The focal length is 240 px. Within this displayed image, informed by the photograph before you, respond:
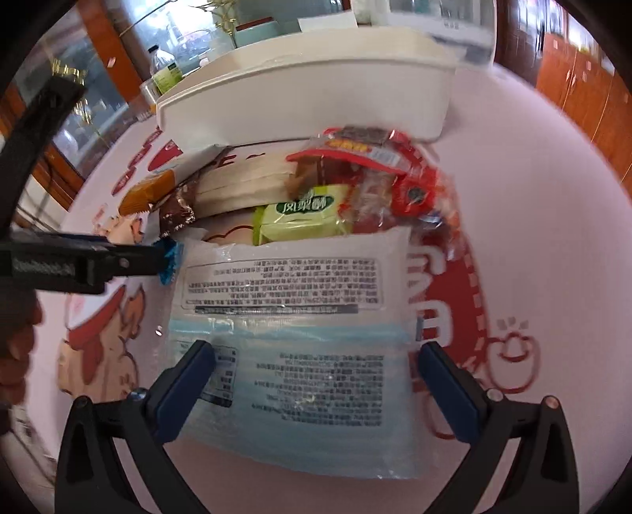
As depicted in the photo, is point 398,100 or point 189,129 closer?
point 398,100

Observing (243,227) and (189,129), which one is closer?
(243,227)

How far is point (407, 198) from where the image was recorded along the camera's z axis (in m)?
0.120

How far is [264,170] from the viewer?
0.154 metres

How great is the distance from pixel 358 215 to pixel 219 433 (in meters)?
0.146

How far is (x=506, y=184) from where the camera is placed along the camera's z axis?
0.145 metres

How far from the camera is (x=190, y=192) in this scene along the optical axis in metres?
0.162

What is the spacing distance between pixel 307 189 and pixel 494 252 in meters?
0.128

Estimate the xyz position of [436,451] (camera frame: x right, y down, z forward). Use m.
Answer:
(0.060, 0.089, 0.085)

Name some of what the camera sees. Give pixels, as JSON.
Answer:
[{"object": "blue-and-white bag", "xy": [300, 328]}]

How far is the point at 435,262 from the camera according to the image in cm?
12.9

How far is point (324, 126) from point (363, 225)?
0.377 feet

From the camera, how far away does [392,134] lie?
16.6 centimetres

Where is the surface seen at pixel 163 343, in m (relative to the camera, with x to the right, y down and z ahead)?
(-0.105, 0.049, 0.137)

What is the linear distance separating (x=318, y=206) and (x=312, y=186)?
18 millimetres

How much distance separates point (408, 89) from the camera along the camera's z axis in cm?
13.2

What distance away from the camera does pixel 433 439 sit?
0.089 meters

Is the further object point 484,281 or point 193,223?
point 193,223
